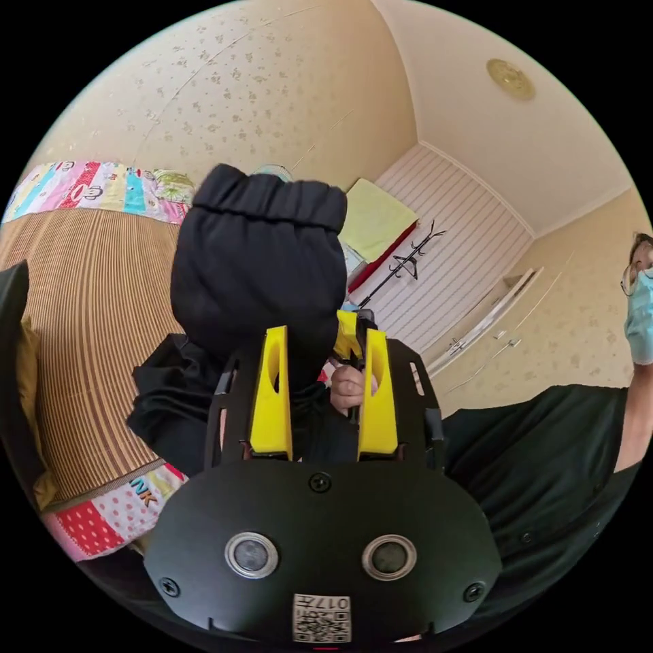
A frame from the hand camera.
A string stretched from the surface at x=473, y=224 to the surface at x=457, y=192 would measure 0.66 meters.
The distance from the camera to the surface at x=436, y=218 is 2.65 meters.
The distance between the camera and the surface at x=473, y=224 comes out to 2.44 meters.
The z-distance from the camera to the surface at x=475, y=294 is 2.75 meters.
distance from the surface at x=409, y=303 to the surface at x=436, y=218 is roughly 1.60 meters
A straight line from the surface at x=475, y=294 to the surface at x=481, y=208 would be 1.59 meters long.
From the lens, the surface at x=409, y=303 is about 3.25 meters away.
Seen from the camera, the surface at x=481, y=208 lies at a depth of 2.29 meters.
